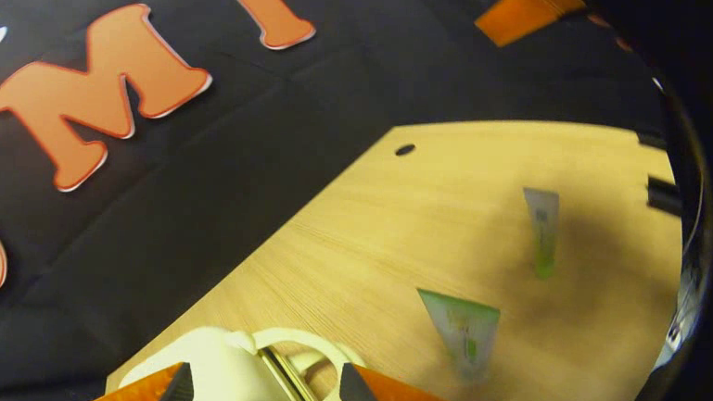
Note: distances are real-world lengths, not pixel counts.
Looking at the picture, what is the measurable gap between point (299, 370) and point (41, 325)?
1.923 ft

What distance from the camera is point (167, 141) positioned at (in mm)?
465

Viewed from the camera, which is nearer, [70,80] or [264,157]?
[70,80]

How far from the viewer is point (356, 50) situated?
581 millimetres

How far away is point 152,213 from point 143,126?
19.7cm

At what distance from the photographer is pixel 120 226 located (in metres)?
0.426

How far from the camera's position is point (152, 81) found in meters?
0.410

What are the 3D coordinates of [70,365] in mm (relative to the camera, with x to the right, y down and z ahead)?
(-623, 419, 327)

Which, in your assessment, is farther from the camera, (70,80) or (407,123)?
(407,123)

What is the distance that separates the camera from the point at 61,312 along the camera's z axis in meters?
0.333

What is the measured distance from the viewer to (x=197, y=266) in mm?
551

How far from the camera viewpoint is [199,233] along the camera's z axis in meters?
0.543

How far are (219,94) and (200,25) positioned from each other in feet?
0.602

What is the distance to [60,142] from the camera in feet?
1.020

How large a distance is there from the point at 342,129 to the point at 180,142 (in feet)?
1.170

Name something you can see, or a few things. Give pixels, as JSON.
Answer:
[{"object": "wooden table", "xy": [413, 209]}]

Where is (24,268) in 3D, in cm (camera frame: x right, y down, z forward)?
(-60.5, 11.8, 27.4)
